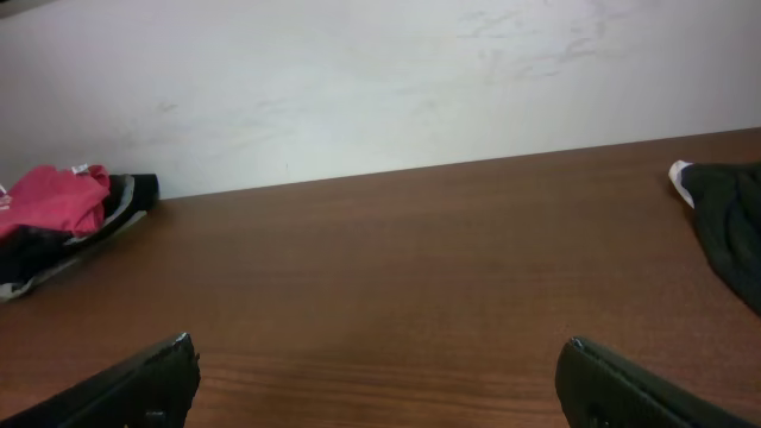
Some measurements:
How far in front of the end effector tip, along its axis, is the dark garment at pixel <722, 186>? Measure in cm.
Answer:
28 cm ahead.
How much left-right adjustment before the fingers are lined up with the dark garment at pixel <722, 186>? Measure in cm.
Answer:
I'd say 34 cm to the right.
